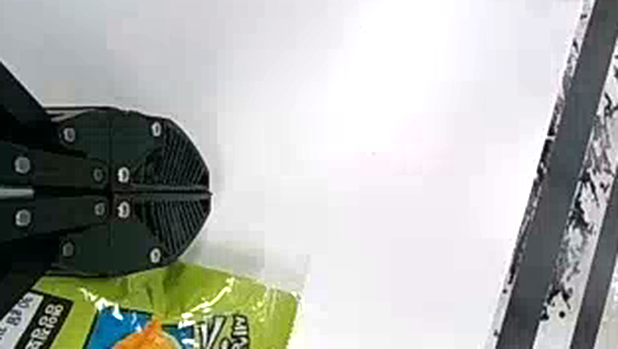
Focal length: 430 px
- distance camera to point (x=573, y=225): 2.04 metres
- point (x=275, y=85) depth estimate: 0.24 metres
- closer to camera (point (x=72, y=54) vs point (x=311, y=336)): point (x=72, y=54)
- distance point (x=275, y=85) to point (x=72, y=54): 0.09 metres
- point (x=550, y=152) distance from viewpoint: 1.85 metres
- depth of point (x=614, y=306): 2.44 metres
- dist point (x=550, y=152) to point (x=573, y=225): 0.47 metres
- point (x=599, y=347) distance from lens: 2.35 metres
